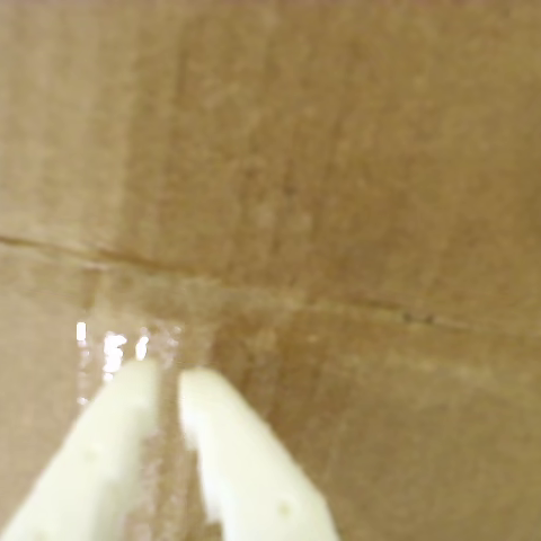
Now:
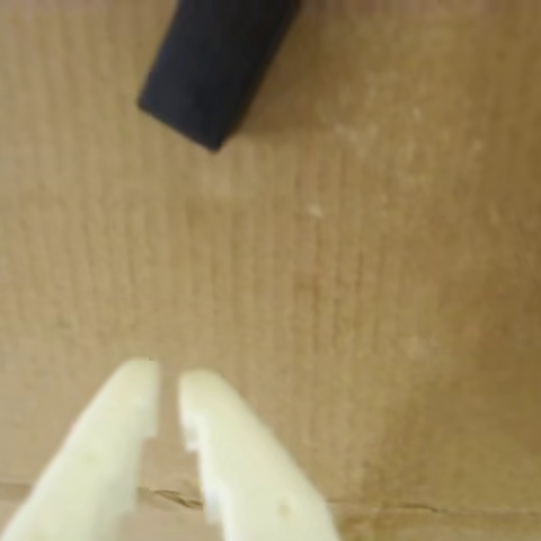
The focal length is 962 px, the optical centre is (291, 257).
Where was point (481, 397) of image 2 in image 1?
out of view
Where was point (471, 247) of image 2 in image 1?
out of view
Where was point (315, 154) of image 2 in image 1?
out of view
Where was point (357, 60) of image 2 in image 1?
out of view
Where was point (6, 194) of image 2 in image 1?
out of view
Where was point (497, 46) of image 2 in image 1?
out of view
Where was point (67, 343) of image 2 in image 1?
out of view
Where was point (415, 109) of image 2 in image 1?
out of view
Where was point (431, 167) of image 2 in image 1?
out of view
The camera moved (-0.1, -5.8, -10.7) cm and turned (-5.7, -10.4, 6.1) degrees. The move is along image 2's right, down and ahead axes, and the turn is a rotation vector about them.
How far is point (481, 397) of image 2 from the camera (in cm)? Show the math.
Same point in image 1: out of view, so can't triangulate
Depth by eye ≈ 18.8 cm
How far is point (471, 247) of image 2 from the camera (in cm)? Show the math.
Same point in image 1: out of view, so can't triangulate
Depth by eye ≈ 17.3 cm
